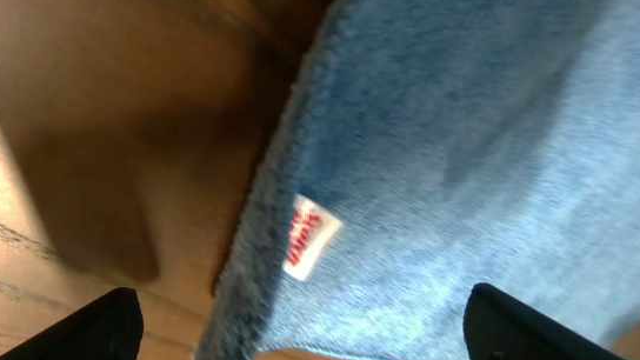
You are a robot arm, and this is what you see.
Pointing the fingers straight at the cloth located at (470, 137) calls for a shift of 5.3 centimeters to the right and 3.0 centimeters up.
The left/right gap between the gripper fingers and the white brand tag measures 0.6 centimeters to the right.
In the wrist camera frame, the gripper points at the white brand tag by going up.
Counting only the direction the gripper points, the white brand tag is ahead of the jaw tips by 2.0 centimeters.
